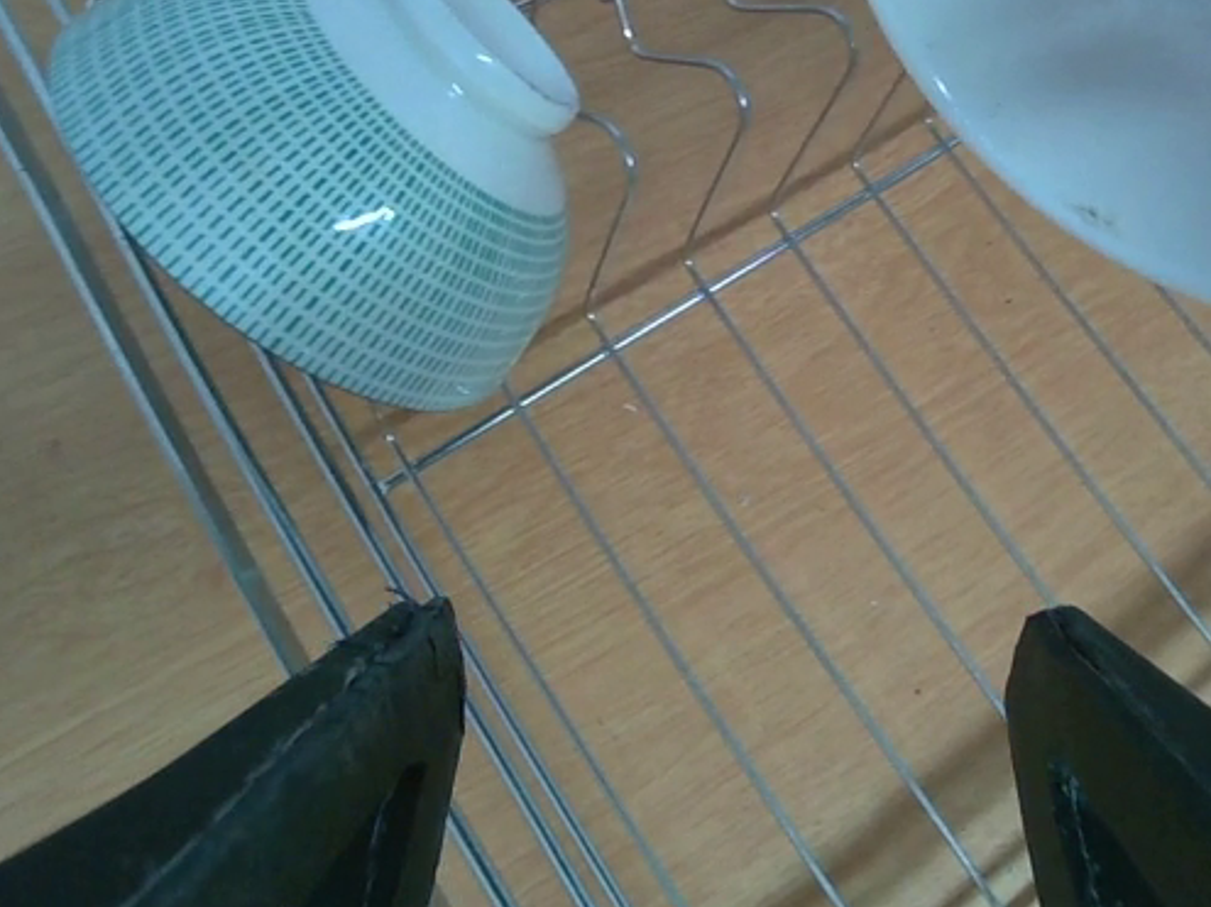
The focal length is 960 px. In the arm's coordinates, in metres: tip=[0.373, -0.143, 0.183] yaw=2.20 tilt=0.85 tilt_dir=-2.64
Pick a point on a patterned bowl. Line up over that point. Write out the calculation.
Patterned bowl: pixel (314, 130)
Going straight down, the gripper lands at: (644, 691)
Offset right in the picture ≈ -0.066 m
Offset up in the picture ≈ 0.085 m
Picture right, in the arm's axes = (cos(yaw), sin(yaw)) = (cos(2.20), sin(2.20)) = (-0.589, 0.808)
Picture up, in the arm's axes = (-sin(yaw), cos(yaw)) = (-0.808, -0.589)
Move = offset right × picture right + offset up × picture up = -0.066 × (-0.589, 0.808) + 0.085 × (-0.808, -0.589) = (-0.030, -0.103) m
Target = tip + move = (0.373, -0.143) + (-0.030, -0.103) = (0.343, -0.246) m
Distance to move = √((-0.030)² + (-0.103)²) = 0.107 m
Lined up before the move (within 0.02 m)? 0.107 ≥ 0.02, so no
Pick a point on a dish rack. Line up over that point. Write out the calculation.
Dish rack: pixel (837, 419)
Going straight down, the gripper lands at: (644, 691)
Offset right in the picture ≈ 0.055 m
Offset up in the picture ≈ 0.077 m
Picture right, in the arm's axes = (cos(yaw), sin(yaw)) = (cos(2.20), sin(2.20)) = (-0.589, 0.808)
Picture up, in the arm's axes = (-sin(yaw), cos(yaw)) = (-0.808, -0.589)
Move = offset right × picture right + offset up × picture up = 0.055 × (-0.589, 0.808) + 0.077 × (-0.808, -0.589) = (-0.095, -0.001) m
Target = tip + move = (0.373, -0.143) + (-0.095, -0.001) = (0.278, -0.144) m
Distance to move = √((-0.095)² + (-0.001)²) = 0.095 m
Lined up before the move (within 0.02 m)? 0.095 ≥ 0.02, so no
